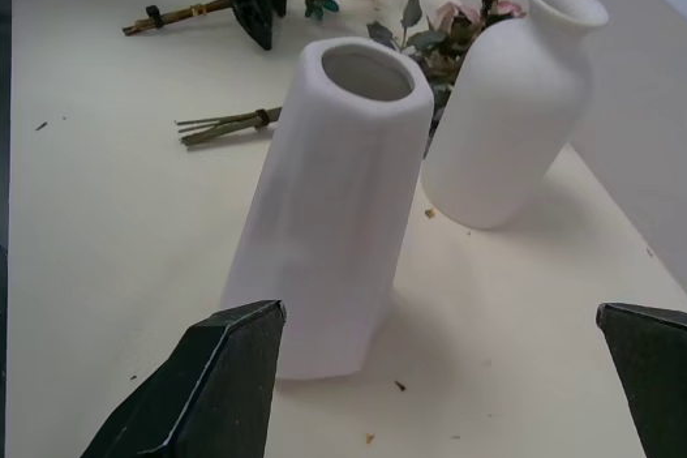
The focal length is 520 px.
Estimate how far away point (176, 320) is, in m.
0.243
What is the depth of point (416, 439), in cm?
24.3
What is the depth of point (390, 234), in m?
0.186
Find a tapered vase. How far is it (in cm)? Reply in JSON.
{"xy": [333, 202], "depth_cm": 16.7}
